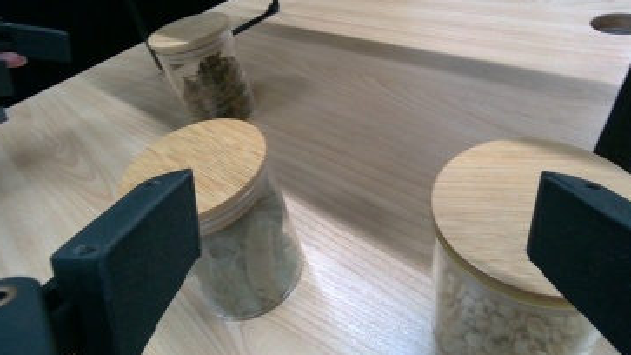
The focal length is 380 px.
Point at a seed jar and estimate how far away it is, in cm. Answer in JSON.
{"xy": [247, 268], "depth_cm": 17.8}
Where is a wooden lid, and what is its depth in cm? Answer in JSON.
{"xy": [216, 147], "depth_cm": 17.4}
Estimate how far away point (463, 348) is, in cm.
15.1
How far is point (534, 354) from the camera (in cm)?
12.8
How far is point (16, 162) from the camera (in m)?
0.368
